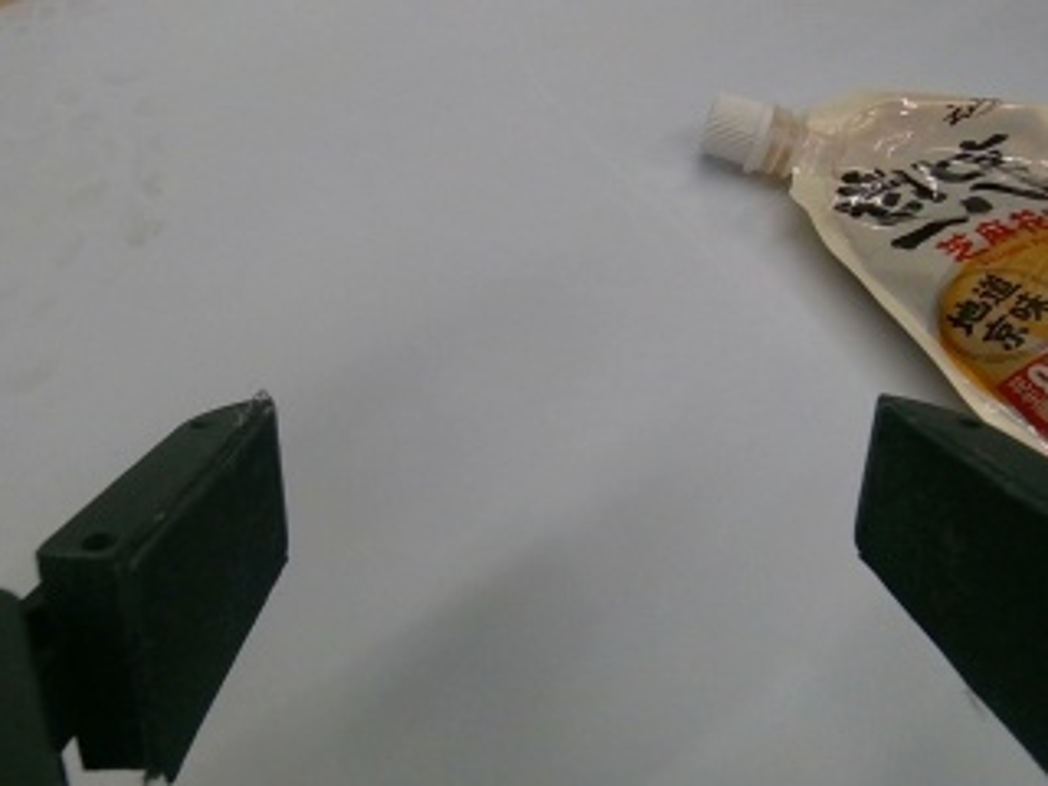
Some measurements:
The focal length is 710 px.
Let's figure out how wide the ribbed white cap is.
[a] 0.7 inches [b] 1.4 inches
[a]
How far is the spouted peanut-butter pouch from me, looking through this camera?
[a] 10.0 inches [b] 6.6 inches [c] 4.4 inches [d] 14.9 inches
[b]
